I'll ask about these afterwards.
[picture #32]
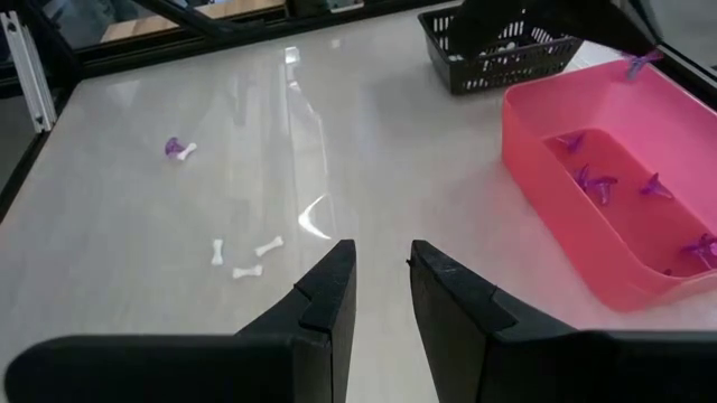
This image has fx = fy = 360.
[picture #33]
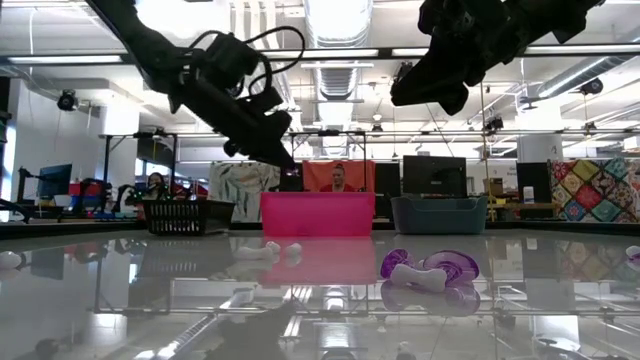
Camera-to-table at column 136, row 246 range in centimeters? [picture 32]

The depth is 32.9 centimeters.

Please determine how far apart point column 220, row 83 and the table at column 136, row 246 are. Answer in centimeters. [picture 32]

Roughly 25.4 centimeters.

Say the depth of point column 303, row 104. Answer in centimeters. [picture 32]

It's 43.2 centimeters away.

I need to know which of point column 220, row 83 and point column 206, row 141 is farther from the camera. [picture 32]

Point column 220, row 83.

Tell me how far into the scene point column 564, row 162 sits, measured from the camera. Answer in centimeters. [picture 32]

Looks like 32.6 centimeters.

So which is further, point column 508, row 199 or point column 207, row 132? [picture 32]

That would be point column 207, row 132.

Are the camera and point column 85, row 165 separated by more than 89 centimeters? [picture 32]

No

